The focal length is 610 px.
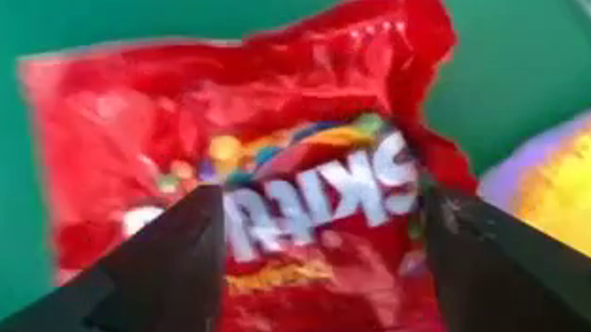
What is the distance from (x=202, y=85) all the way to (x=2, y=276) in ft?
0.198

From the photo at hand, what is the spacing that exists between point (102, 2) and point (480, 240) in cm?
8.1

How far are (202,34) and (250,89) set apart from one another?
0.064 ft

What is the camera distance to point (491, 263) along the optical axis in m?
0.085

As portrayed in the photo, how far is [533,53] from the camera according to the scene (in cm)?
11.7

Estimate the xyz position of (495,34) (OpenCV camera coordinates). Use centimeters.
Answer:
(3.8, -2.5, 11.6)

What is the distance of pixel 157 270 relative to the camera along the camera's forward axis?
0.072 metres

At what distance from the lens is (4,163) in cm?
12.2

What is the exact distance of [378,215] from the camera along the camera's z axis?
4.27 inches

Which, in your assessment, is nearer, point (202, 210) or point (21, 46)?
point (202, 210)

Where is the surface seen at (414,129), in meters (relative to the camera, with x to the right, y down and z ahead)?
(0.020, -0.007, 0.107)

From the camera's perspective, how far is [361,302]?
0.372 ft

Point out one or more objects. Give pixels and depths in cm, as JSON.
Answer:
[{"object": "red candy packet", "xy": [255, 208], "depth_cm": 10.9}]

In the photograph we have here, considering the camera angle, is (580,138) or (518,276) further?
(580,138)

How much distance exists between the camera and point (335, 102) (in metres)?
0.106

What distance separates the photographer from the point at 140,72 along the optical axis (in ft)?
0.352

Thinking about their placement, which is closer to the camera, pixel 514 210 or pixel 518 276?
pixel 518 276
